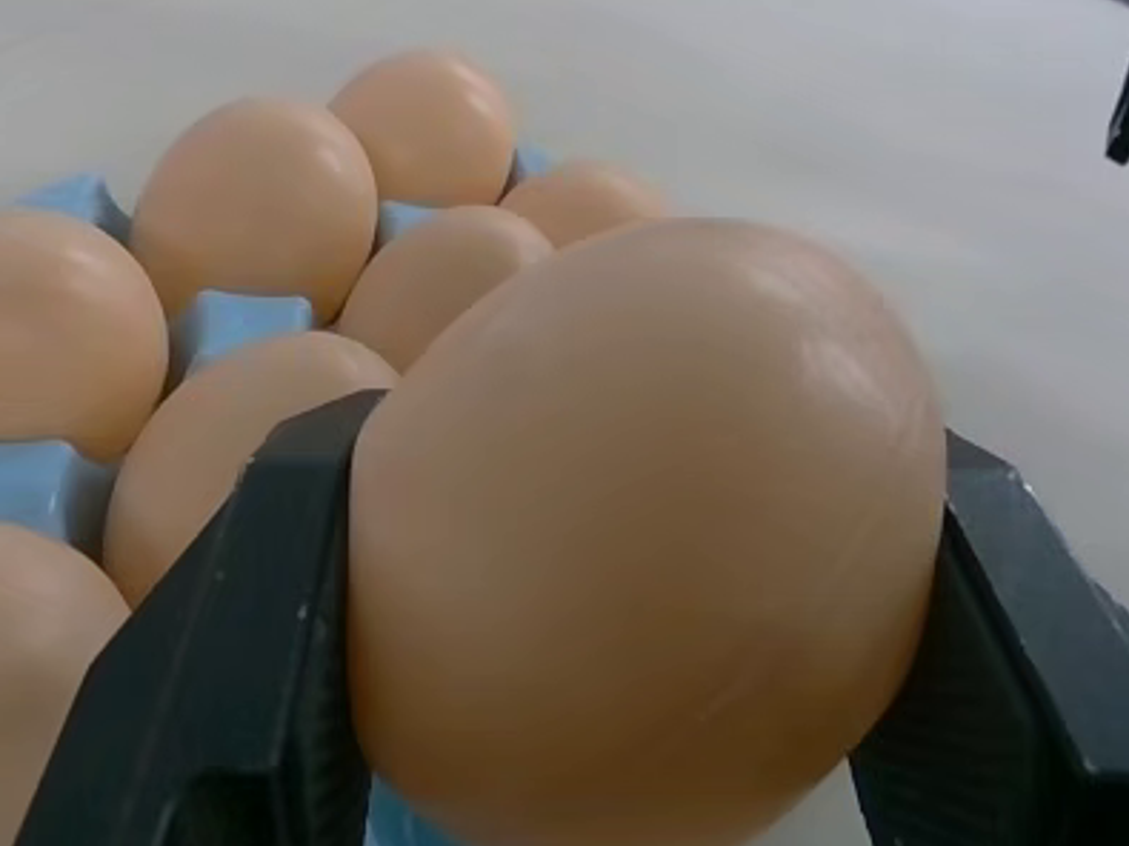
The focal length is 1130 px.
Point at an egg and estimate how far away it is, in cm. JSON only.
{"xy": [647, 495], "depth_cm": 6.7}
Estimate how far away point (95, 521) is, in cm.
15.4
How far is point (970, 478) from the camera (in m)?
0.078
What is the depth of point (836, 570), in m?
0.068
